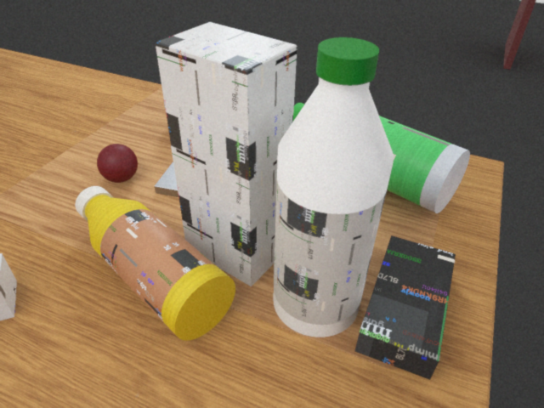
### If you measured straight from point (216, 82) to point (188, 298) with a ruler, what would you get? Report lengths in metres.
0.136

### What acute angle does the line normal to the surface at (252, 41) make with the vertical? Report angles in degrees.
0

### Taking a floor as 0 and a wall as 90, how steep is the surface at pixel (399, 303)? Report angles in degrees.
0

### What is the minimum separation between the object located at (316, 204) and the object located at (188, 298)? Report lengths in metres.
0.029

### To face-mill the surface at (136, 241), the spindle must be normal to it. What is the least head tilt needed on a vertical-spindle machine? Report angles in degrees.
22

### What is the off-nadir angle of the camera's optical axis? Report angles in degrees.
50

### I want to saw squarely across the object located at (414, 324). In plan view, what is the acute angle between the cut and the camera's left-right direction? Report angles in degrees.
23

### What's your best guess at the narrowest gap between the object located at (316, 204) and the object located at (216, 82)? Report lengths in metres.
0.015

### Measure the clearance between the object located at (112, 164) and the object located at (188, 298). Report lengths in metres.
0.040

